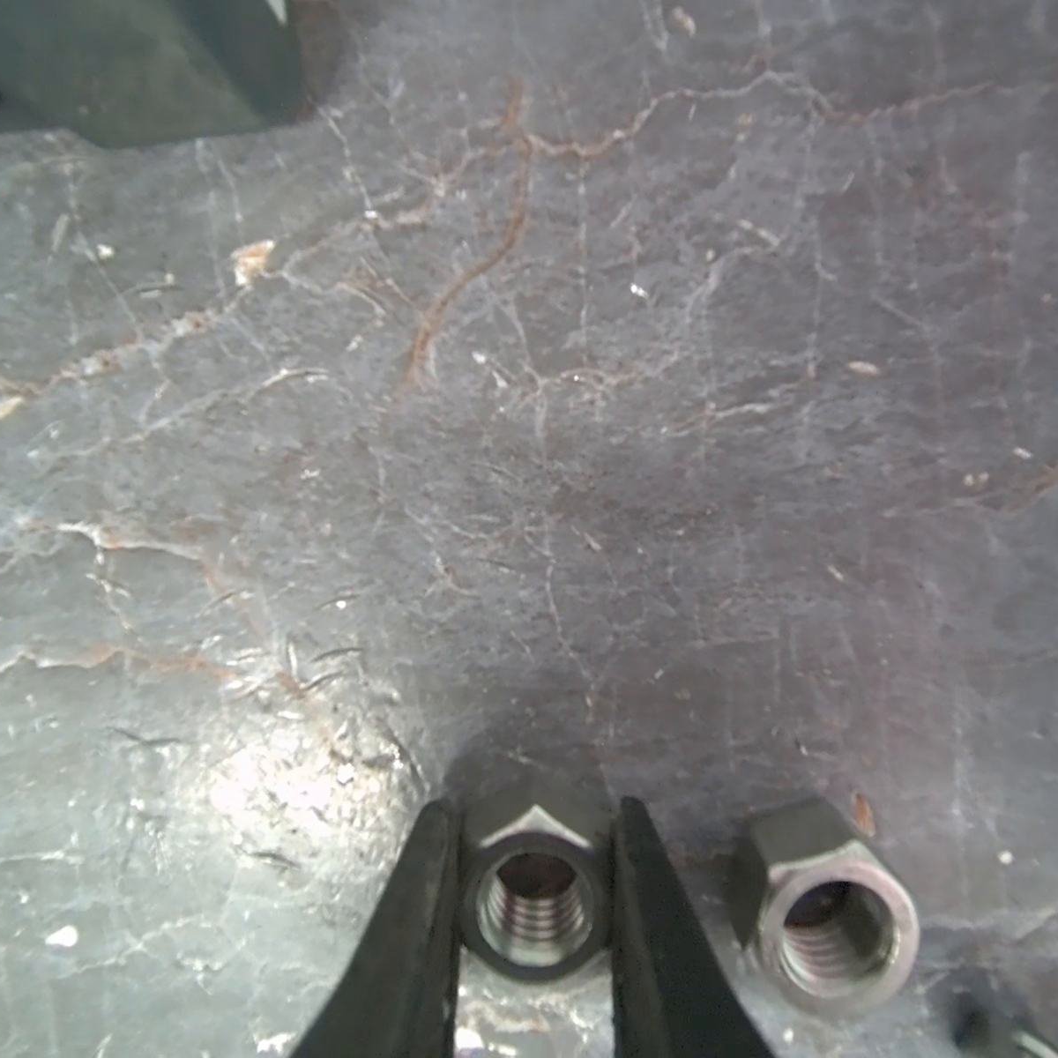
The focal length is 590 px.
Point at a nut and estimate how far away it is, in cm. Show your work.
Position in the image: (854, 945)
Endpoints: (757, 963), (879, 858)
Span in the image = sqrt((879 - 757)^2 + (963 - 858)^2) = 161 px
Real span: about 2.3 cm
Distance from the camera = focal length * real span / span in the image = 590 * 2.3 / 161 = 8.4 cm
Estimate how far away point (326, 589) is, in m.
0.097
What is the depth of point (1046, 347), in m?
0.092
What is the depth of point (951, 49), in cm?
8.9
